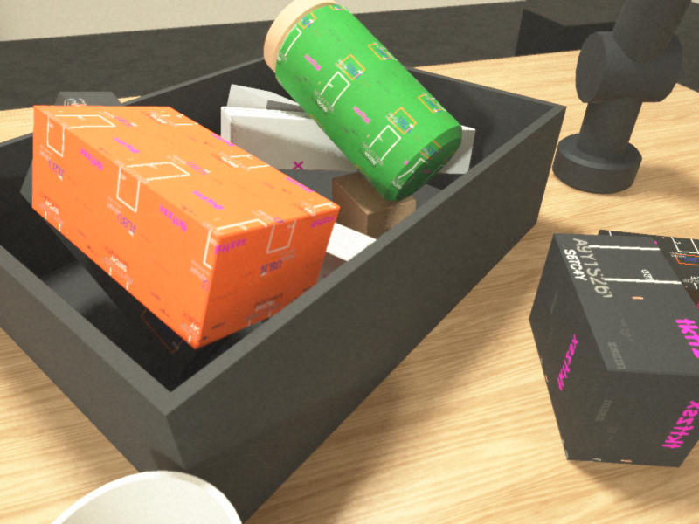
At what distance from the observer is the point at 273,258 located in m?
0.263

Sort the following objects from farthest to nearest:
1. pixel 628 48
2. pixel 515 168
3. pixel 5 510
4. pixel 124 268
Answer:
pixel 628 48
pixel 515 168
pixel 5 510
pixel 124 268

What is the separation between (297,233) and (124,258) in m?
0.090

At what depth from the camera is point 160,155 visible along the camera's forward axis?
0.911 feet

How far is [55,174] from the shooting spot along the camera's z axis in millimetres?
289

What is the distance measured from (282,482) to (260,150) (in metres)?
0.231

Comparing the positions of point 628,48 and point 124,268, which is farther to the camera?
point 628,48

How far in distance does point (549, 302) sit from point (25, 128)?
69.2 cm

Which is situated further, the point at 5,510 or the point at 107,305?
the point at 107,305

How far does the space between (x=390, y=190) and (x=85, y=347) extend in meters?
0.219

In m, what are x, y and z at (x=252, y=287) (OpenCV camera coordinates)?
(-0.048, 0.013, 0.260)

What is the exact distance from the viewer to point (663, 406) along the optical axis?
0.279 m

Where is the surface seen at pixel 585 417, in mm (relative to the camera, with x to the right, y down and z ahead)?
(131, 86, 291)

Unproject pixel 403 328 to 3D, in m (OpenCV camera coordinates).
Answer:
(0.037, 0.045, 0.356)

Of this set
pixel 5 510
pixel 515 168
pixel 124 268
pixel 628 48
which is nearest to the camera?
pixel 124 268

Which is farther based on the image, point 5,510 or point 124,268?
point 5,510

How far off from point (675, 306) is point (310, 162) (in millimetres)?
265

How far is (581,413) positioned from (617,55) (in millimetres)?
355

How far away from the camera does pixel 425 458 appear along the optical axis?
0.319m

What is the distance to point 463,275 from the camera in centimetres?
40.9

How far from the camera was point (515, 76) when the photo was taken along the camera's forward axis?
0.853m

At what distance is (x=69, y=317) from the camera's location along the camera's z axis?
0.245 metres

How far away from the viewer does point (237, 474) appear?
0.858 ft
